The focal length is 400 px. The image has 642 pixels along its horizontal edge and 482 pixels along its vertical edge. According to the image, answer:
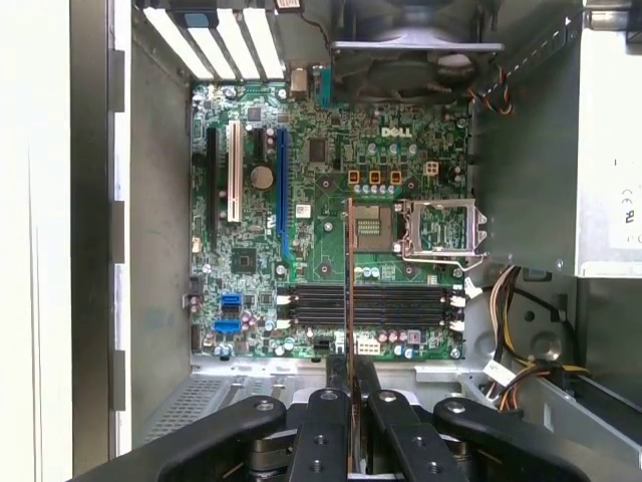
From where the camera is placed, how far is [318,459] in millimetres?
82

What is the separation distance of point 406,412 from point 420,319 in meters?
0.251

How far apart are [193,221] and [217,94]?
0.114 meters

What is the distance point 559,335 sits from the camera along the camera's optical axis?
36.3 centimetres

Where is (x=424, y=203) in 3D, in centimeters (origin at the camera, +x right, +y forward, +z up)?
(8.8, 33.8, 3.6)

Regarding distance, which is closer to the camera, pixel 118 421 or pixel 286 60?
pixel 118 421

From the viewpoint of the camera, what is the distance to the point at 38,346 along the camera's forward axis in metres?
0.202

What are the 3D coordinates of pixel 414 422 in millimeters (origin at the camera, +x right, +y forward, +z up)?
(24, 100, -45)

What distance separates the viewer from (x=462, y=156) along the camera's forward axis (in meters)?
0.347

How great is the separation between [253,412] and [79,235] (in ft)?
0.484

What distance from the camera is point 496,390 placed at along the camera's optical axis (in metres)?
0.339

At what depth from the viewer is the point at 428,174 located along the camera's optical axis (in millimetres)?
342

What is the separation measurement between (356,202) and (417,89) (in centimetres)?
10.8

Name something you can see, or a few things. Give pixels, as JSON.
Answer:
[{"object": "ram", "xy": [349, 272]}]

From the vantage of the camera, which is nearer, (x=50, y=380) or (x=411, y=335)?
(x=50, y=380)

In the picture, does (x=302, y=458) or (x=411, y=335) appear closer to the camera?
(x=302, y=458)

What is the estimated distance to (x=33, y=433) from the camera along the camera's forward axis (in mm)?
203

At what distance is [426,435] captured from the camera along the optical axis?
9.1cm
